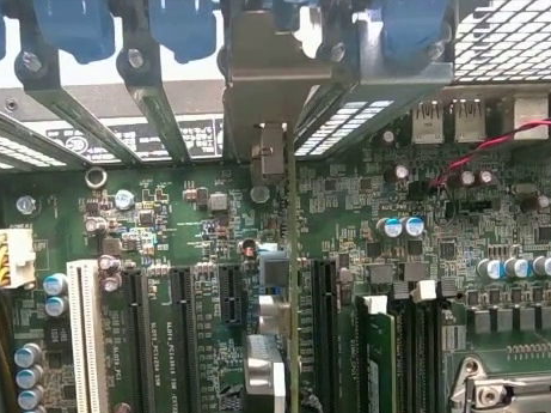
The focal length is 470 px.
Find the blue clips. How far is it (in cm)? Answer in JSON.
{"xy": [184, 13], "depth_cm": 8.3}
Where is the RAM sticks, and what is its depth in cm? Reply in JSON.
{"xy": [378, 377], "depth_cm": 19.4}
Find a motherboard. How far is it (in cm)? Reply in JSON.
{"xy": [184, 234], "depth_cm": 20.5}
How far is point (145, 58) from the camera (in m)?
0.09
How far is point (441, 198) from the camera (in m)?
0.21
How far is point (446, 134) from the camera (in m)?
0.20
